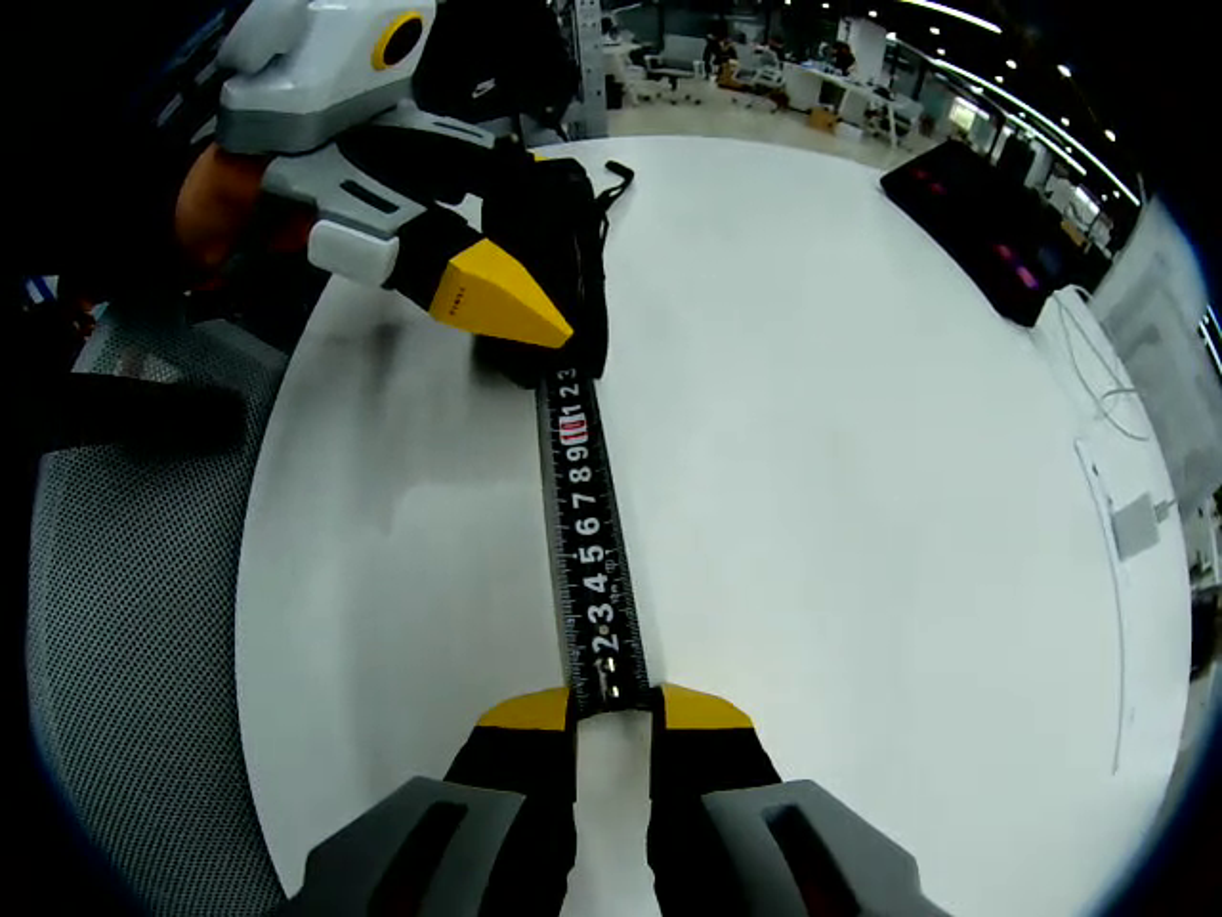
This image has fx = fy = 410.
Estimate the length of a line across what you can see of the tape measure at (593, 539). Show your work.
Physical size ≈ 2.3 cm
Edges: (550, 547), (622, 535)
Apparent size = √((622 - 550)² + (547 - 535)²) = 73 px
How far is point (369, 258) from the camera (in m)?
0.103
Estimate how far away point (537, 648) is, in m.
0.134
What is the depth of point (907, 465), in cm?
15.3
